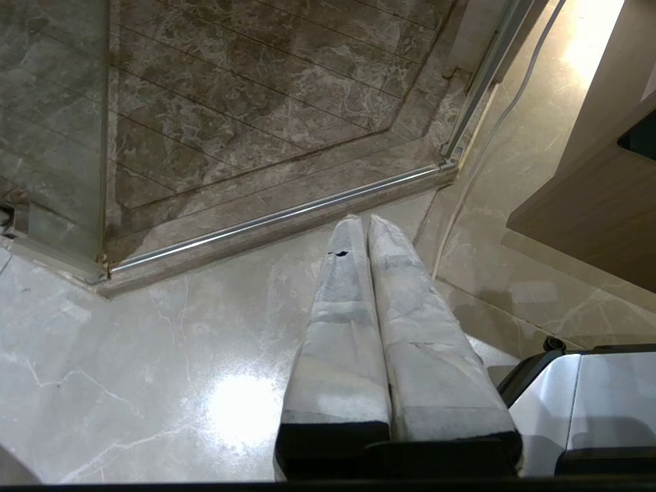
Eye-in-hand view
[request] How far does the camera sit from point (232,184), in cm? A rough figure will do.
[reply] 72 cm, roughly.
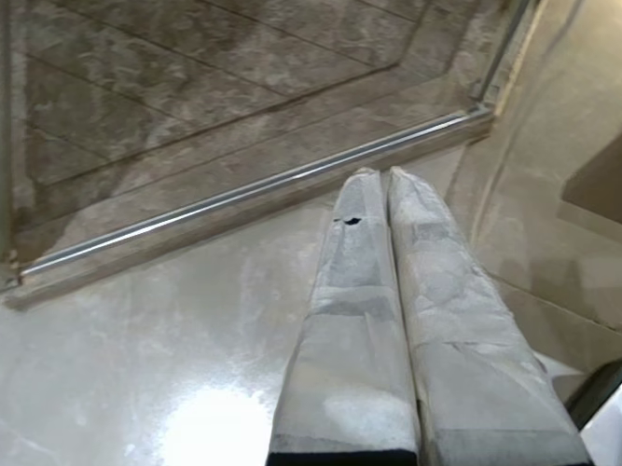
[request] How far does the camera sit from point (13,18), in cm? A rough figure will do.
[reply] 78 cm, roughly.
